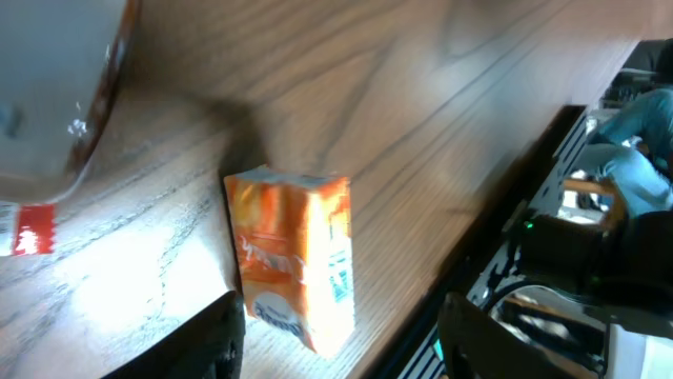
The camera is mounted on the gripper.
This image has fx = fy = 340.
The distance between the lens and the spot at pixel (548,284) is 0.298 m.
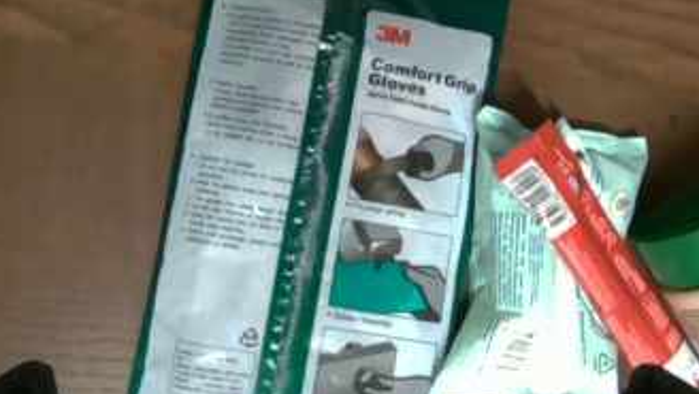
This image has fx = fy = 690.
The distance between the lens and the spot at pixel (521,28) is 0.329 m.
